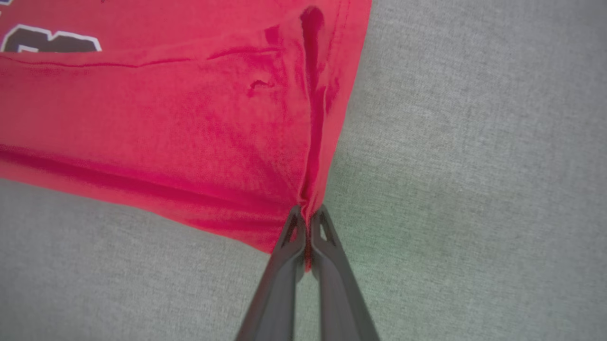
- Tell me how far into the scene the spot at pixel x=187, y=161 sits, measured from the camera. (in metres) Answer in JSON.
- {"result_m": 0.133}
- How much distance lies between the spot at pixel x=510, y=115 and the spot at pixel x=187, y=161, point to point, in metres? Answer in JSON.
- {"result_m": 0.194}
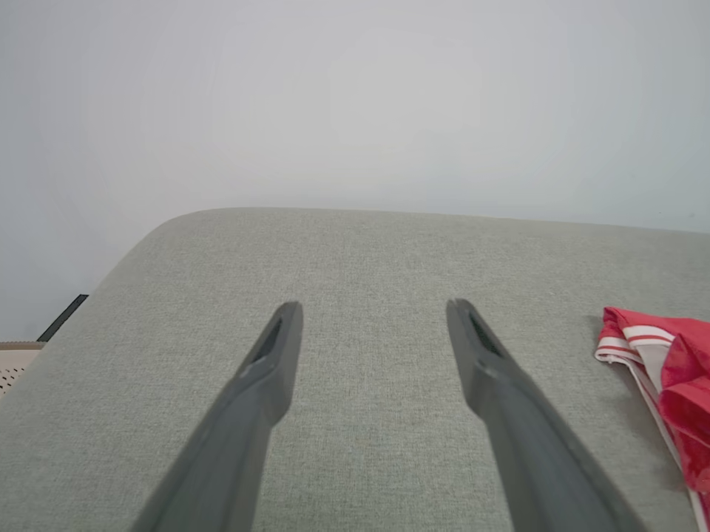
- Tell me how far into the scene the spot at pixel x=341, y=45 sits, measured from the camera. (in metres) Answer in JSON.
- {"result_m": 0.524}
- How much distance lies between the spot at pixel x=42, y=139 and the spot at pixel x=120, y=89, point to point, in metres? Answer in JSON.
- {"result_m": 0.177}
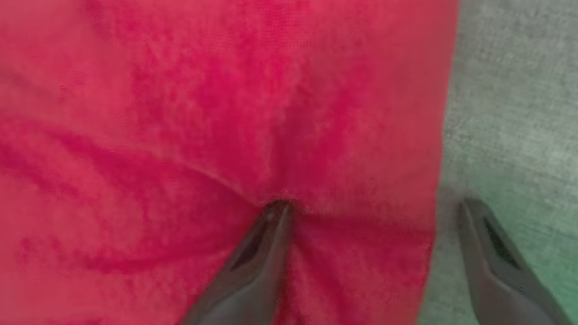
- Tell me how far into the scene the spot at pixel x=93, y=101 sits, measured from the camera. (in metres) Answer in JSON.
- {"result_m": 0.116}
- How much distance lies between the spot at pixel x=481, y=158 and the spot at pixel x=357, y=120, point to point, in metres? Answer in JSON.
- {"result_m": 0.029}
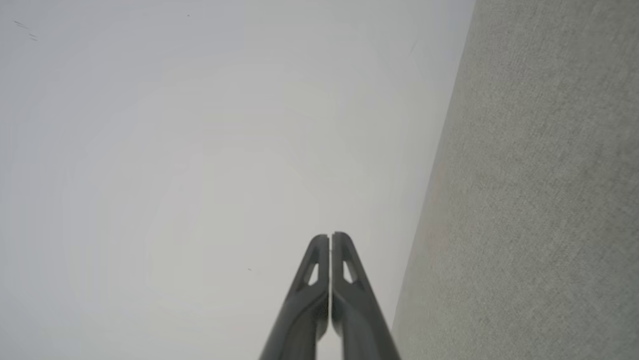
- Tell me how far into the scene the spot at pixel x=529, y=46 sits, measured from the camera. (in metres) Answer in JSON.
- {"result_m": 0.212}
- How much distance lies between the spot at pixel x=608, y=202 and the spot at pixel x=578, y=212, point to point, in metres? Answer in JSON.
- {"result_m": 0.019}
